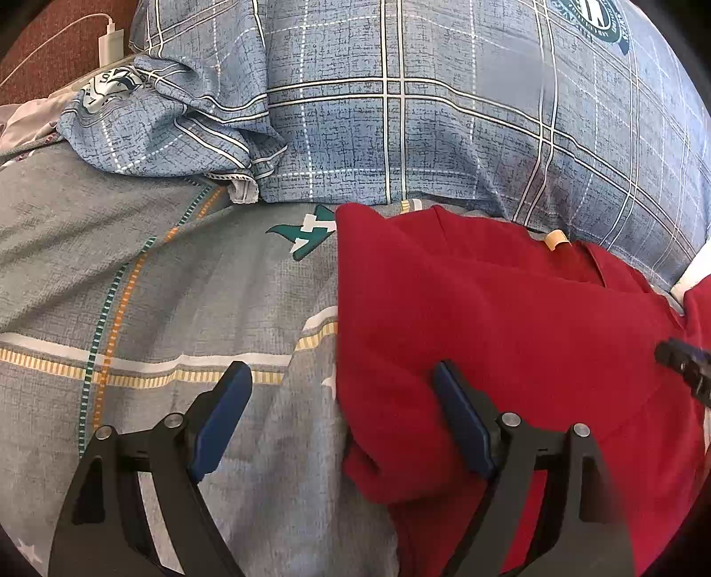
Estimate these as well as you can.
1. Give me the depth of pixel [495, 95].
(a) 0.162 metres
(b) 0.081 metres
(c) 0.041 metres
a
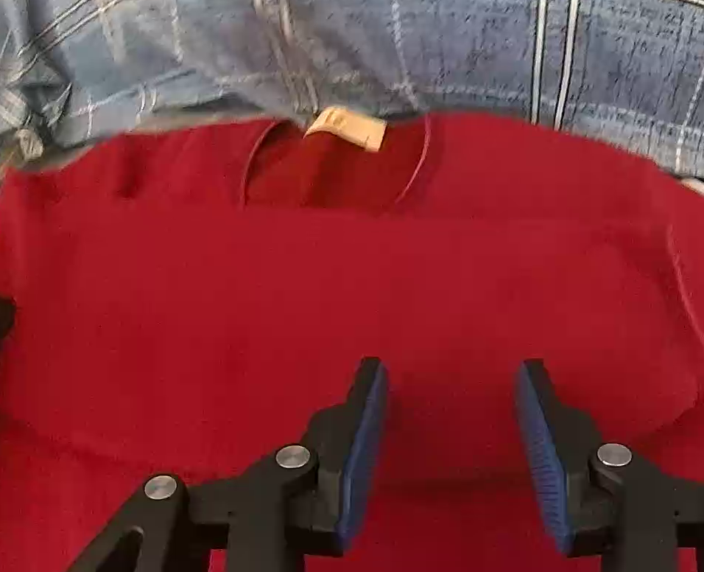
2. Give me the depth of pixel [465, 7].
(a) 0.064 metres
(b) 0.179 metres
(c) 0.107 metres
b
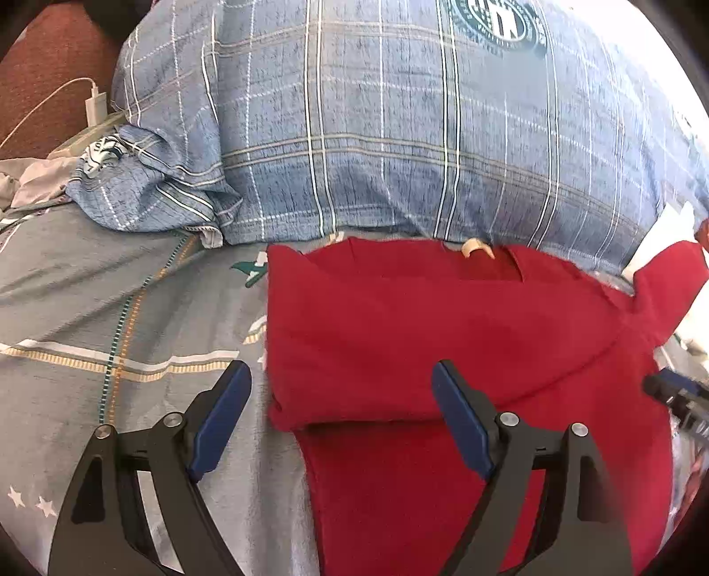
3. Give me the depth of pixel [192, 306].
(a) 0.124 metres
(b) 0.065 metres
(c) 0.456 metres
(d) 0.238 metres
d
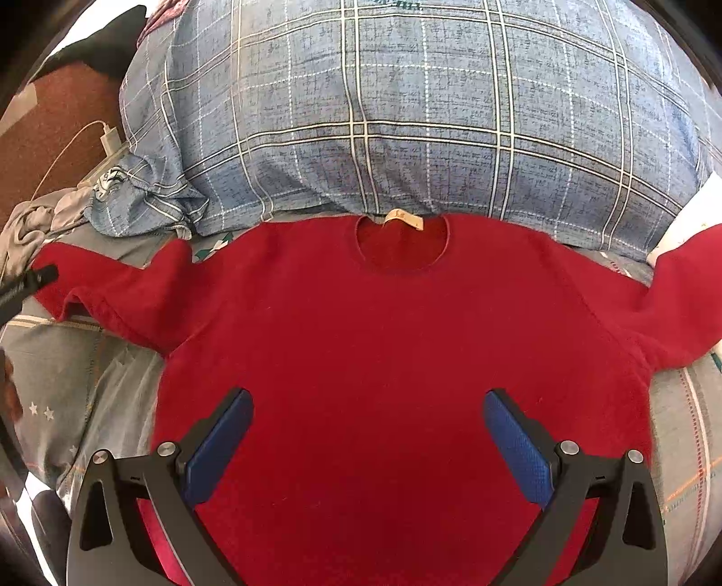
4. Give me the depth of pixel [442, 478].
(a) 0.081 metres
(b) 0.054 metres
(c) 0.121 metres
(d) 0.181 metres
c
